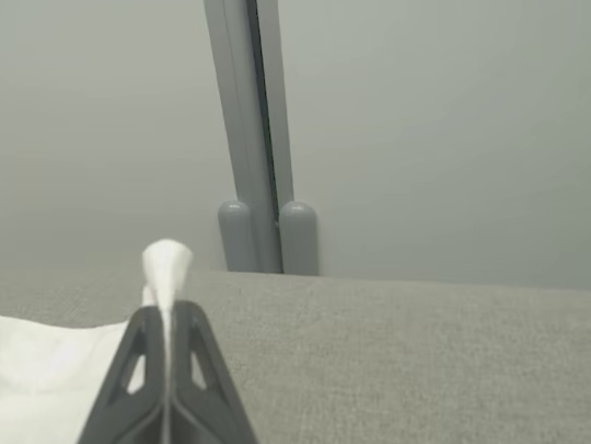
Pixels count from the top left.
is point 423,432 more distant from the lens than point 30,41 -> No
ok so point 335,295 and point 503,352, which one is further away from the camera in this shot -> Point 335,295
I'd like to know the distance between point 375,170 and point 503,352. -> 0.338m
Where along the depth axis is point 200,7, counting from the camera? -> 0.520m
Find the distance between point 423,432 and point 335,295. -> 0.100m
